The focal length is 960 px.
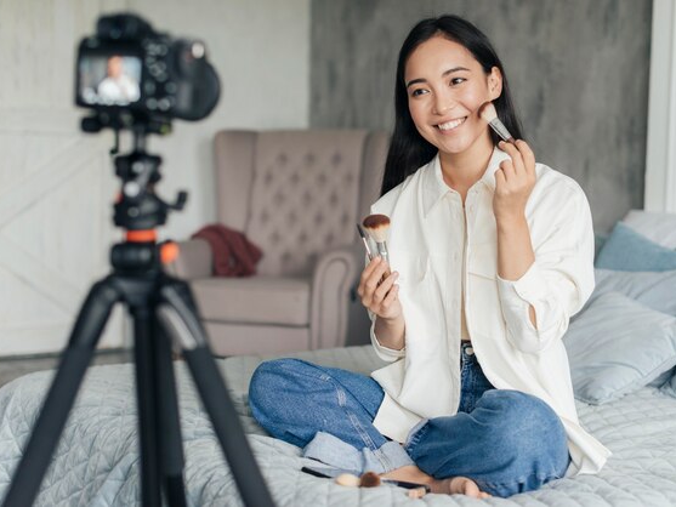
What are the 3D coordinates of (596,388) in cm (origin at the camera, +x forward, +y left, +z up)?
(231, -63, -33)

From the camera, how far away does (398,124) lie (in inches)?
82.9

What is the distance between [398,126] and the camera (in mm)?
2112

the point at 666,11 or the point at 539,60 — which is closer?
the point at 666,11

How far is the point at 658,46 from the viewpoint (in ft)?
10.4

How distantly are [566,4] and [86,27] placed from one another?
7.94 ft

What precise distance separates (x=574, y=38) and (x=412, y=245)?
1.95 m

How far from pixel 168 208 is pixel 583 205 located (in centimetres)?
93

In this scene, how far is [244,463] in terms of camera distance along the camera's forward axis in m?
1.10

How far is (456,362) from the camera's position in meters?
1.83

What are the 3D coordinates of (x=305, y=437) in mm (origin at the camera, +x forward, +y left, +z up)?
(1894, 65, -364)

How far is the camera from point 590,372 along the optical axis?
7.79 feet

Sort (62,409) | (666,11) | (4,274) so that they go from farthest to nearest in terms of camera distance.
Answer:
(4,274), (666,11), (62,409)

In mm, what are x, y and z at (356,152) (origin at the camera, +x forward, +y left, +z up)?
(4722, -90, 501)

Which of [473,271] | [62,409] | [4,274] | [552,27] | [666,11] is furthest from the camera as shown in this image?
[4,274]

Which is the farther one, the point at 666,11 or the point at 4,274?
the point at 4,274

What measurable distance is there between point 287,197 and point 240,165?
30 centimetres

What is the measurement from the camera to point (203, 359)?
1.10 m

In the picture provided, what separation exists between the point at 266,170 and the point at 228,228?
0.36 m

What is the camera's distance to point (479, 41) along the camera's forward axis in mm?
1927

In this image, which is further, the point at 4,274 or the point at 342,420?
the point at 4,274

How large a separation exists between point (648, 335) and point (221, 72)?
11.2 feet

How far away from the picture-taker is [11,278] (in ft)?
15.4
